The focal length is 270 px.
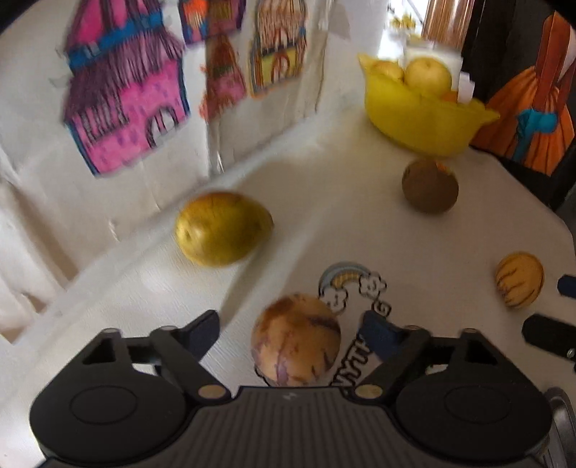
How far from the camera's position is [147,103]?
120 mm

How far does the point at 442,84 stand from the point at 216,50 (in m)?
0.233

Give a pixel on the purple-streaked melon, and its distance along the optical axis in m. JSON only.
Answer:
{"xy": [296, 338], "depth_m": 0.118}

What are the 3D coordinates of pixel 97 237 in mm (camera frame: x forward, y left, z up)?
(127, 113, 7)

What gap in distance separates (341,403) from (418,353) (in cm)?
4.0

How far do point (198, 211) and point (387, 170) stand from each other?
0.744 feet

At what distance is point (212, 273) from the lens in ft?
0.596

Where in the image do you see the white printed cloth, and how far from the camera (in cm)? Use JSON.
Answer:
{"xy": [360, 223], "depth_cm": 22.9}

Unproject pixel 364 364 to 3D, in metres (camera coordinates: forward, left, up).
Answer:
(0.154, -0.047, -0.073)

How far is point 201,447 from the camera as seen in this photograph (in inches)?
1.52

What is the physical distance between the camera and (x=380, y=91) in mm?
283

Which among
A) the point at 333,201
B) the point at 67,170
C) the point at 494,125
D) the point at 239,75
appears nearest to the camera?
the point at 67,170

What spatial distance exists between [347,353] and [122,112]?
19.6cm

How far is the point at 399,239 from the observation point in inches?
8.77

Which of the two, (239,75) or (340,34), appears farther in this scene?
(340,34)

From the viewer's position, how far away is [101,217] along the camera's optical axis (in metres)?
0.127

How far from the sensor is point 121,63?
91 mm

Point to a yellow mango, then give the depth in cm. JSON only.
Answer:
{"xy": [222, 228], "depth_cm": 15.2}

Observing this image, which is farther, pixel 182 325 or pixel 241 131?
pixel 241 131

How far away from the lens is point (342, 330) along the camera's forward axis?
167 millimetres
